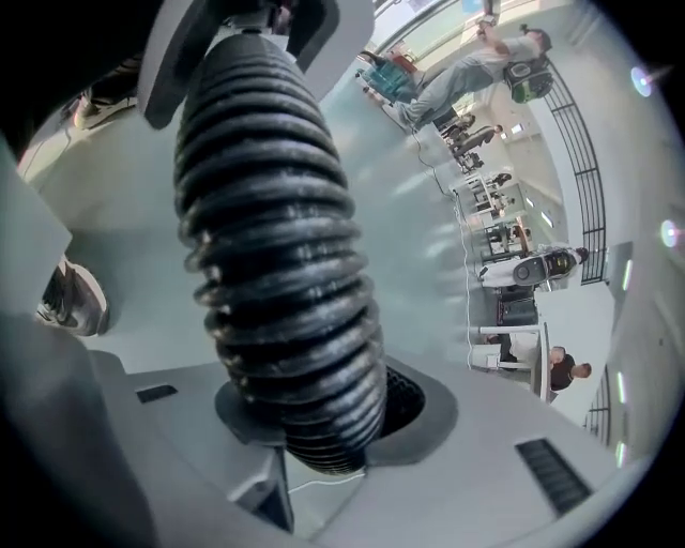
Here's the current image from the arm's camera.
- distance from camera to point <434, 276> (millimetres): 812
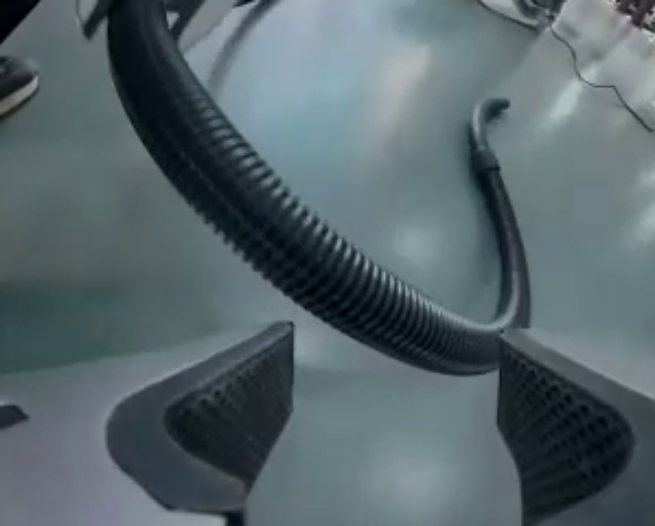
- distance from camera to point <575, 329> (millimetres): 491
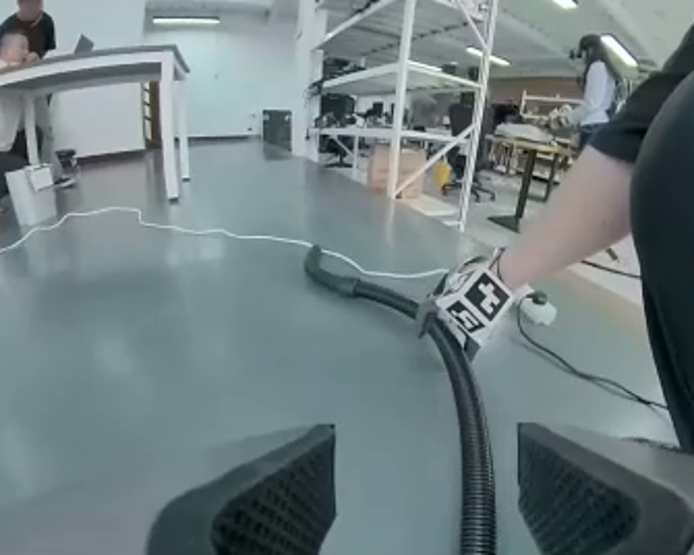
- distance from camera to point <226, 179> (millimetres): 2118
